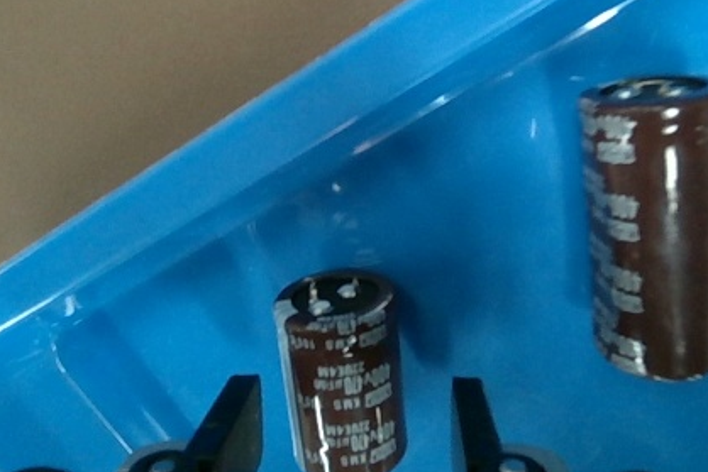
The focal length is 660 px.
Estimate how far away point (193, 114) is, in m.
0.17
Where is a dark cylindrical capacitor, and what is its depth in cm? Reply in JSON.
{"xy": [341, 373], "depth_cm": 14.8}
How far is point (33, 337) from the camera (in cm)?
17.1
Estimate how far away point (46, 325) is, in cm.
16.8
